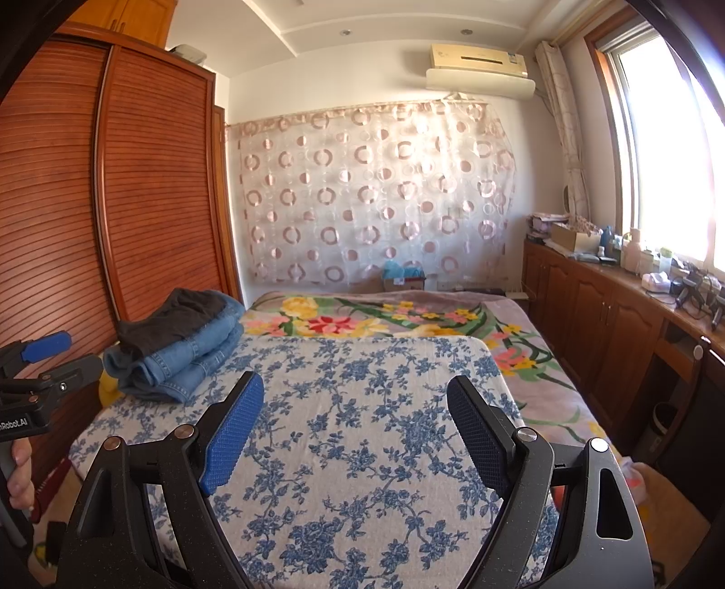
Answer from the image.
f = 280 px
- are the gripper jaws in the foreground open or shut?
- wide open
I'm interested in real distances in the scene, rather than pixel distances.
- distance pixel [387, 455] and pixel [302, 123]
- Approximately 232.6 cm.
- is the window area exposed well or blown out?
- blown out, nearly pure white
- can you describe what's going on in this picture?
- it's a bedroom seen past a gripper's jaws, with a blue and white floral cloth spread over a bed that also has a colourful flowery cover. folded jeans and a dark garment are piled on the left near a big wooden wardrobe, and part of another gripper and a hand show at the left edge. at the back there's a curtain with circle patterns and an air conditioner, and a cluttered wooden counter runs under the window on the right.
- From where the camera sits, does pixel [302, 123] lie nearer than pixel [387, 455]?
- No.
- Let me know the depth of the dark grey garment near [174, 319].
- Approximately 41.6 cm.
- Based on this photo, what's the distance between pixel [120, 331] and the dark grey garment near [174, 319]?
- Approximately 11.5 cm.
